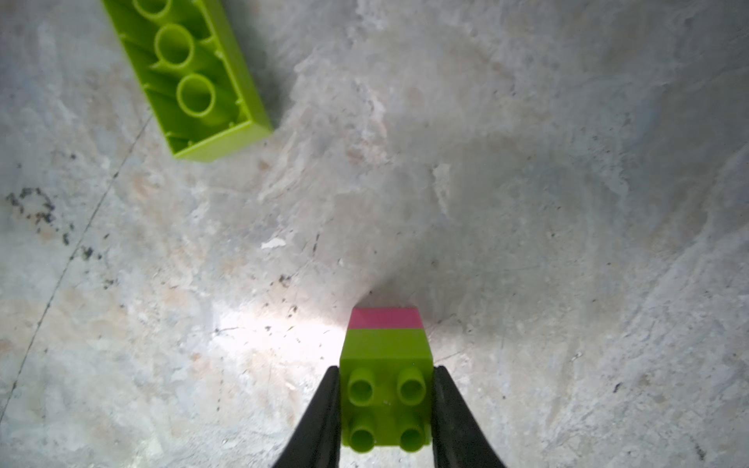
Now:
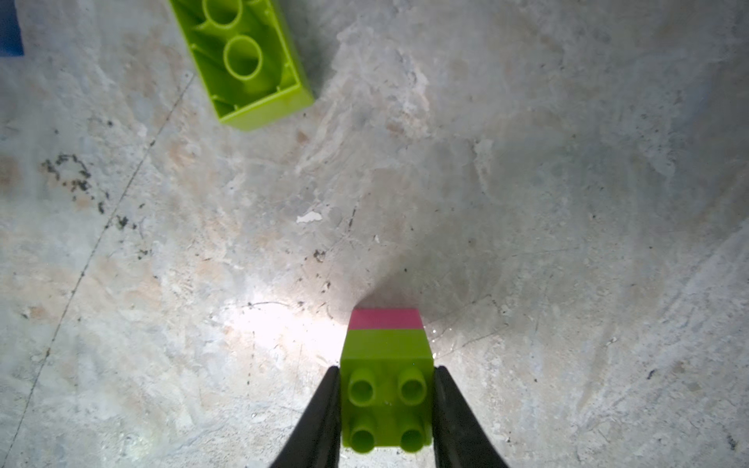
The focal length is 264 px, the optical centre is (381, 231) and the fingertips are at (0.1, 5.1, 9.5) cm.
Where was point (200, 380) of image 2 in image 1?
[169, 407]
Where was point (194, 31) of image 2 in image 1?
[148, 70]
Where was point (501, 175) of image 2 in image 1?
[460, 197]
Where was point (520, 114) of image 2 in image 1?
[475, 139]
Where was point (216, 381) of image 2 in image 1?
[186, 408]
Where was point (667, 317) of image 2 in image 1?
[629, 331]
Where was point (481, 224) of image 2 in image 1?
[443, 246]
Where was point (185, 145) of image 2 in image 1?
[148, 176]
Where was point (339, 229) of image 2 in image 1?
[304, 254]
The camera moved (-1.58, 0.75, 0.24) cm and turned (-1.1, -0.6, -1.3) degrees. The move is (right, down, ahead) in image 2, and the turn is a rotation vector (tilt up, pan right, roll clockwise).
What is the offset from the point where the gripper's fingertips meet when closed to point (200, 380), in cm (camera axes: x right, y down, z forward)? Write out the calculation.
Same point in image 1: (169, 407)
Lens distortion: small
With the camera's turn undone = (169, 407) rotated by (1.1, 0.6, 1.3) degrees = (172, 394)
Parallax in x = 172 − 200 = -28 px
Pixels from centre = 172 − 381 = -209 px
Depth = (focal length × move right − pixels from centre × move ahead) ÷ parallax = (264 × (-1.58) − (-209) × 0.24) ÷ (-28) = (-417.12 − (-50.16)) ÷ (-28) = -366.96 ÷ (-28) = 13.1 cm
Right of the camera ≈ -9.0 cm
Down from the camera ≈ 6.9 cm
Offset = (right, down, depth) − fingertips = (-9.0, 6.9, 13.1) − (0.1, 5.1, 9.5) = (-9.1, 1.8, 3.6) cm
If I closed now, would that point be between the fingertips? no
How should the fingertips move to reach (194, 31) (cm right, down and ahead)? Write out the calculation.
Same point in image 1: (148, 70)
Lens distortion: small
With the camera's turn undone = (148, 70) rotated by (1.1, 0.6, 1.3) degrees = (154, 59)
Parallax in x = 154 − 194 = -40 px
Pixels from centre = 154 − 381 = -227 px
Depth = (focal length × move right − pixels from centre × move ahead) ÷ parallax = (264 × (-1.58) − (-227) × 0.24) ÷ (-40) = (-417.12 − (-54.48)) ÷ (-40) = -362.64 ÷ (-40) = 9.1 cm
Right of the camera ≈ -6.5 cm
Down from the camera ≈ -6.4 cm
Offset = (right, down, depth) − fingertips = (-6.5, -6.4, 9.1) − (0.1, 5.1, 9.5) = (-6.6, -11.5, -0.4) cm
If I closed now, would that point be between the fingertips? no
